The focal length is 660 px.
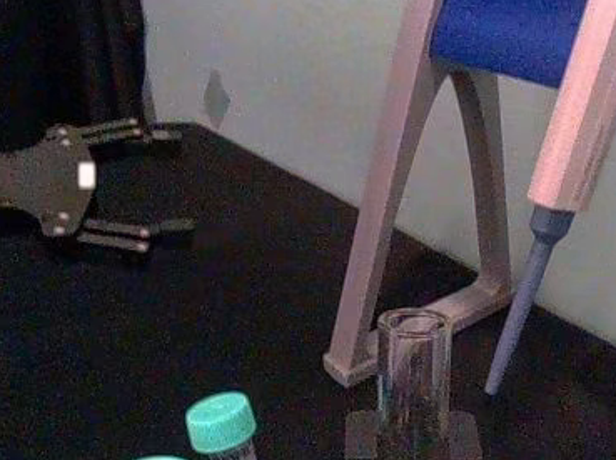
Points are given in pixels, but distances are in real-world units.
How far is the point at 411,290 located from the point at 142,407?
0.713 ft

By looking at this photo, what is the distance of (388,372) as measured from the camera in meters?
0.140

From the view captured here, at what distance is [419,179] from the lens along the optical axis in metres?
0.571

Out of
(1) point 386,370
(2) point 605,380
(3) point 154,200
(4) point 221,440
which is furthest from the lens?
(3) point 154,200

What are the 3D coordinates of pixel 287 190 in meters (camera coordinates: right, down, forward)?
(-0.019, -0.041, 0.696)

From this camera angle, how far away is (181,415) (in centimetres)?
40.3

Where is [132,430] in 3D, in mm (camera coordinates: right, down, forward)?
(-100, 116, 393)

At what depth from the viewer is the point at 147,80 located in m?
0.991

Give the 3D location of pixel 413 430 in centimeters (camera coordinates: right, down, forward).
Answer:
(2.3, 4.3, 13.9)

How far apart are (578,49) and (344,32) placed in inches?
14.81

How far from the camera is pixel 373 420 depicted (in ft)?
0.495

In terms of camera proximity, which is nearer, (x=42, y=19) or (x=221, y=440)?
(x=221, y=440)

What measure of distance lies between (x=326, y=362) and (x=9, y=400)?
0.636ft

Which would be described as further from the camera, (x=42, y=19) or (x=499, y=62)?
(x=42, y=19)

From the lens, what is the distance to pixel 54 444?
1.268 ft

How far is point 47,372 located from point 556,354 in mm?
337

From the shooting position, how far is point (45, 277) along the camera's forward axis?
554mm

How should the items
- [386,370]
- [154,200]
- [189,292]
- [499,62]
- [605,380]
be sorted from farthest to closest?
[154,200]
[189,292]
[605,380]
[499,62]
[386,370]

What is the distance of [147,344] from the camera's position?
0.467 m

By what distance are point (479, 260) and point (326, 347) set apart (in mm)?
134

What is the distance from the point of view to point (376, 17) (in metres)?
0.558

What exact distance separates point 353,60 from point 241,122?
0.783ft
